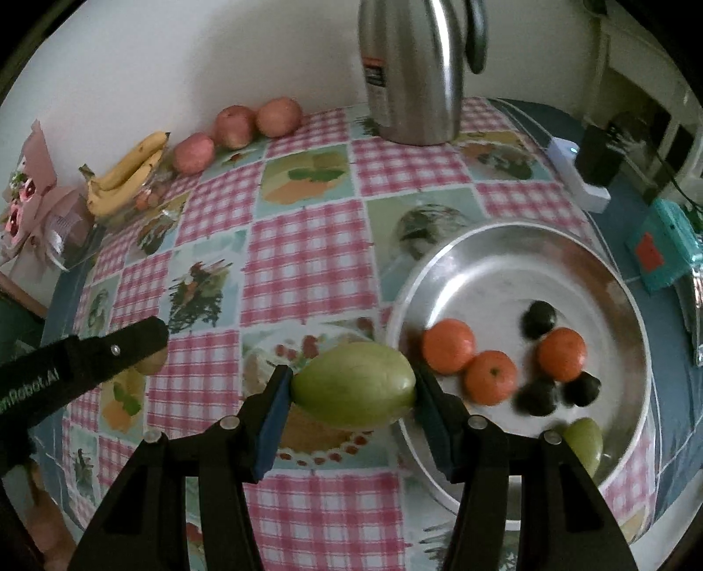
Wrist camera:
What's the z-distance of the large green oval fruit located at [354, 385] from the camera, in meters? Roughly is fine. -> Estimated at 0.09 m.
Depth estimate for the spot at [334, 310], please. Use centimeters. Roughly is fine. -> Maybe 21 cm.
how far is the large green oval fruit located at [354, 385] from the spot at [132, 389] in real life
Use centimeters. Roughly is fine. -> Looks like 28 cm.
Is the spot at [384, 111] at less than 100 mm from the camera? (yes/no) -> No.
